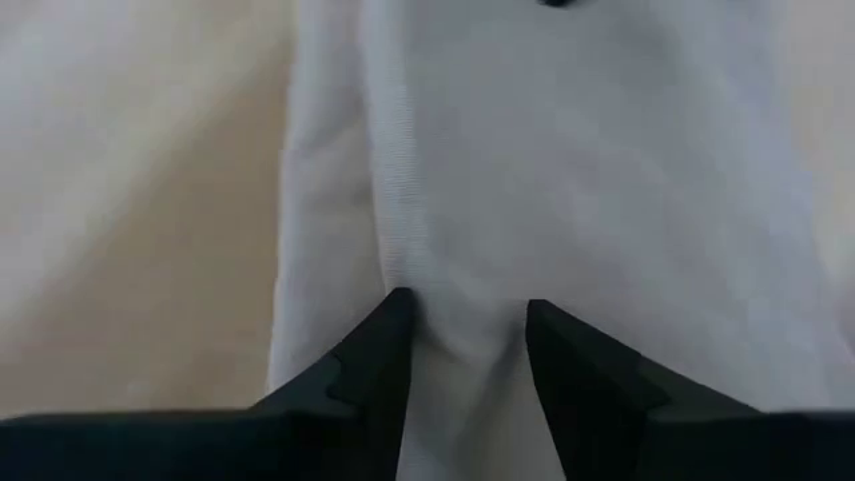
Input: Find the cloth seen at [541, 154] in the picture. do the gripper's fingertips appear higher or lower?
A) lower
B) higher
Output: A
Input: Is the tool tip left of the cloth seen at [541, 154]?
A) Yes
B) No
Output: A
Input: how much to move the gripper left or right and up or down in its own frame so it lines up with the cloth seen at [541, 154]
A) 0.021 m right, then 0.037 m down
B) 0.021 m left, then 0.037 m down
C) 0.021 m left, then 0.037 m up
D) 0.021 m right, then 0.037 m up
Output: D
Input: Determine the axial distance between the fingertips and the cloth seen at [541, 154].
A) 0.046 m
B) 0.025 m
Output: B
